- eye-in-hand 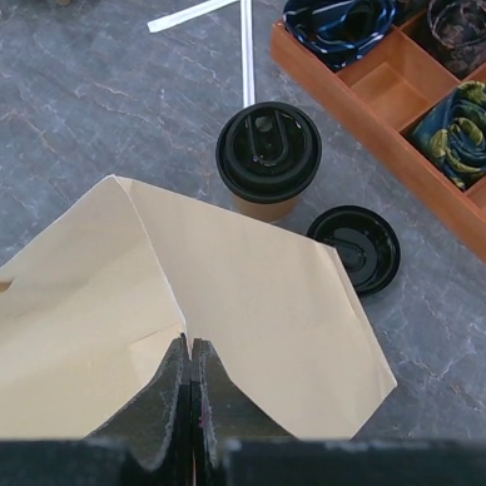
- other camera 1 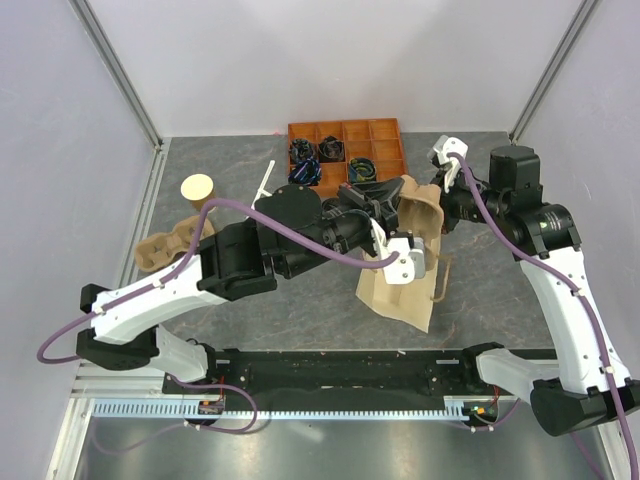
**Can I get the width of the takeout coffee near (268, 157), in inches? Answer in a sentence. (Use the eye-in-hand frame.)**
For the takeout coffee near (268, 157), the width is 3.5 inches.

